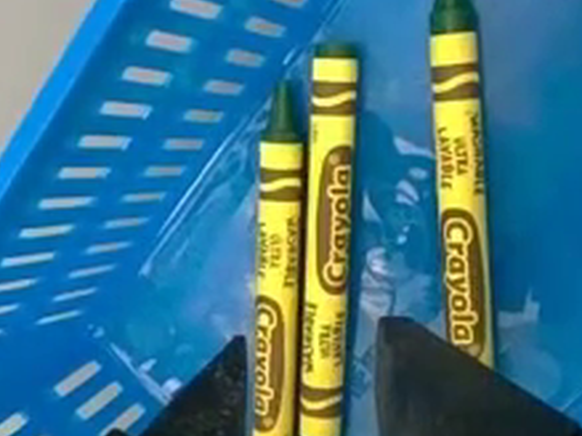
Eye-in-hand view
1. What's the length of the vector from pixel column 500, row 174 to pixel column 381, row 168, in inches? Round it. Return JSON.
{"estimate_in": 1}
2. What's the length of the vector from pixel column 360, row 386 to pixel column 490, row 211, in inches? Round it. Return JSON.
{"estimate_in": 2}
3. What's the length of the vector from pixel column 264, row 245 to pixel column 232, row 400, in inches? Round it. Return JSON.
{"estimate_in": 4}
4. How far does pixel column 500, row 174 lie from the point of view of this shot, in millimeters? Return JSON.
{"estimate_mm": 163}
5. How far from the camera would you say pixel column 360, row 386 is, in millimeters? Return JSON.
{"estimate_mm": 177}
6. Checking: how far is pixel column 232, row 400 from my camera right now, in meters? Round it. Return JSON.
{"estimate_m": 0.08}
